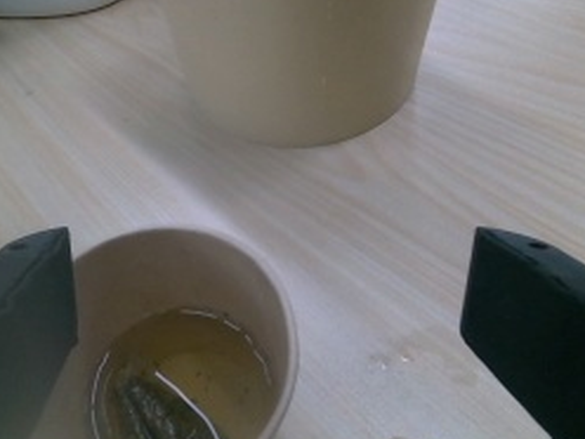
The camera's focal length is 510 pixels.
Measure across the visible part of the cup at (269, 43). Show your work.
Real size ≈ 12.5 cm
Edges: (175, 43), (423, 43)
Apparent size = 423 - 175 = 248 px
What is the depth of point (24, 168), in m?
0.293
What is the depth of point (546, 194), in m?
0.233
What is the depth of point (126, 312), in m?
0.168
